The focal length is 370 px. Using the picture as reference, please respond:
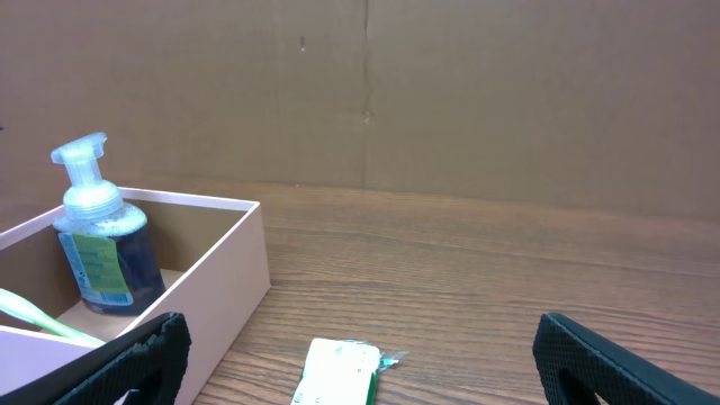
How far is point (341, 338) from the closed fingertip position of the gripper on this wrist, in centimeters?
26.3

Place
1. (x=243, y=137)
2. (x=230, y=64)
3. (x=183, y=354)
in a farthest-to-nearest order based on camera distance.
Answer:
(x=243, y=137) > (x=230, y=64) > (x=183, y=354)

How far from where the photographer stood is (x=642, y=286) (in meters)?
0.414

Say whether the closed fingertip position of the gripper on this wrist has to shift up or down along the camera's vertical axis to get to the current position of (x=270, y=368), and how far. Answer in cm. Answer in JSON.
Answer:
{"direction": "down", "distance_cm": 10.8}

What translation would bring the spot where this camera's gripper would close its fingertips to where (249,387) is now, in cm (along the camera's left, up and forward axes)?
(8.6, -11.6, 19.8)

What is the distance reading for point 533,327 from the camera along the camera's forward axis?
0.355 metres

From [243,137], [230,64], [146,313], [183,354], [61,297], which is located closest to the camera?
[183,354]

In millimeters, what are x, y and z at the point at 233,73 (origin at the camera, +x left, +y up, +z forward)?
(203, 210, 600)

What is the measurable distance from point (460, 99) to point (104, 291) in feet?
1.685

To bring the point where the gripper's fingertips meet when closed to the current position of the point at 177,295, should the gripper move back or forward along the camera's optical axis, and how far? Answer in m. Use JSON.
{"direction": "forward", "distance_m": 0.149}

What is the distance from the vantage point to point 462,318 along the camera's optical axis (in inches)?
14.37

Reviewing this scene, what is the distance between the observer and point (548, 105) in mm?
537

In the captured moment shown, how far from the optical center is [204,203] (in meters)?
0.373

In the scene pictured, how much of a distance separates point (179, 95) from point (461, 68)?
1.554 feet

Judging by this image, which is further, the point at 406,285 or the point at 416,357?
the point at 406,285

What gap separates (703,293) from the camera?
40.3cm

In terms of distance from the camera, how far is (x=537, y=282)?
16.40 inches

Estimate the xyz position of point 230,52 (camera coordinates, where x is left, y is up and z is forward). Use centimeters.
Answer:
(20.4, 24.0, 58.5)

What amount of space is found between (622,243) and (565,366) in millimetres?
524

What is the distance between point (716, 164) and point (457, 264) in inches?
16.99

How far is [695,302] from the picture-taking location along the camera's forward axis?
1.277 feet

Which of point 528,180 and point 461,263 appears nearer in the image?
point 461,263

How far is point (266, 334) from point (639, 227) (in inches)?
21.58

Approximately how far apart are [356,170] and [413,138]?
0.369ft

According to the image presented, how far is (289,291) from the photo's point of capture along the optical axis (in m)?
0.399

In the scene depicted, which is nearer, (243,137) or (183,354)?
(183,354)

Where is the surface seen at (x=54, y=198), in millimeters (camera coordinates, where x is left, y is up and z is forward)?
(502, 4, 600)
